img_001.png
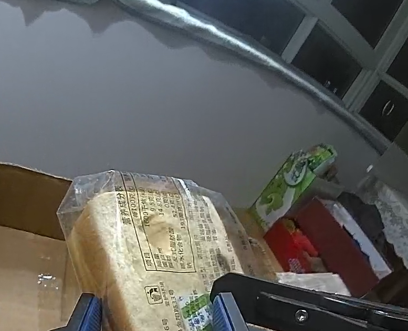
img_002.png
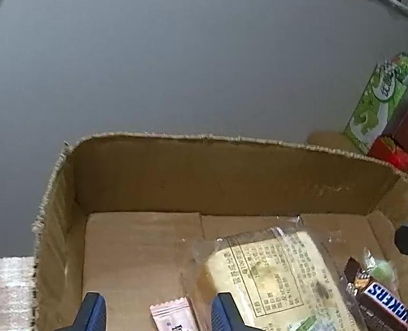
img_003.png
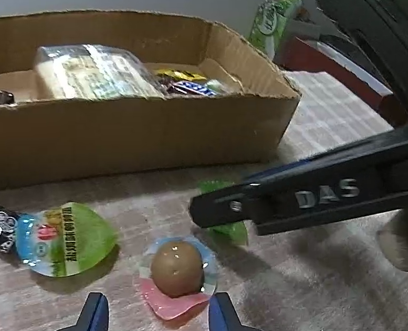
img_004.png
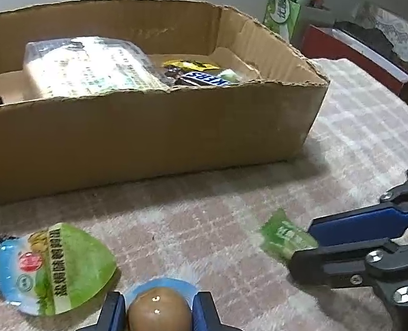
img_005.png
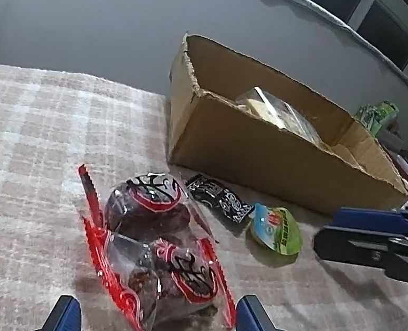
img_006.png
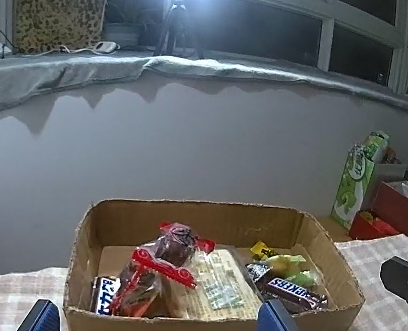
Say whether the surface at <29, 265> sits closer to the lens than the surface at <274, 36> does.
yes
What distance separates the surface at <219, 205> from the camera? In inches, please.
15 inches
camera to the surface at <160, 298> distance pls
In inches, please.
10 inches
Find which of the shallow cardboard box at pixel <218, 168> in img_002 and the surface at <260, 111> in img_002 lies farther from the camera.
the surface at <260, 111> in img_002
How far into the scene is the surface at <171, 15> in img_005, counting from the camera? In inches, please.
26 inches
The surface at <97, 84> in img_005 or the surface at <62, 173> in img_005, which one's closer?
the surface at <62, 173> in img_005
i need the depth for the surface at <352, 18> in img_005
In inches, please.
62 inches
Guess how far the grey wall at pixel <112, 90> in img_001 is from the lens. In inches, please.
24 inches
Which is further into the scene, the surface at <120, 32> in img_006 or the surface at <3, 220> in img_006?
the surface at <120, 32> in img_006
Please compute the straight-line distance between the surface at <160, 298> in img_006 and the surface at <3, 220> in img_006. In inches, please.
24 inches
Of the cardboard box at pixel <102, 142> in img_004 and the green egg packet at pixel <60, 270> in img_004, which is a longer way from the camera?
the cardboard box
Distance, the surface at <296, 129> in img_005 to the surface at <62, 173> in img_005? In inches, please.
8 inches
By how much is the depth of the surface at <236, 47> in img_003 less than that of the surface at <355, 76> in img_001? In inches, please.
66 inches
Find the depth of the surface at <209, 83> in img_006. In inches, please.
29 inches
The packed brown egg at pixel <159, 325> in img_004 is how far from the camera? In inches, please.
4 inches
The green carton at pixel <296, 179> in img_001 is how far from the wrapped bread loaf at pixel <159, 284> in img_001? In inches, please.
33 inches
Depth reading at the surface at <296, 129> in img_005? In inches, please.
12 inches
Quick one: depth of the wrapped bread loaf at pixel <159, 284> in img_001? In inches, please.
4 inches
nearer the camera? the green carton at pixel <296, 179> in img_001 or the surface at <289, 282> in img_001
the surface at <289, 282> in img_001
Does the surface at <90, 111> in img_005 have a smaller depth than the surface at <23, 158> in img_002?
yes
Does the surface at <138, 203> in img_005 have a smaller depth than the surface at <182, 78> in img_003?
yes
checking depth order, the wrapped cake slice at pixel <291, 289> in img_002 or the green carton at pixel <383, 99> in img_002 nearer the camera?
the wrapped cake slice
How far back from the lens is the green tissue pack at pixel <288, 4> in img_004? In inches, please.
32 inches
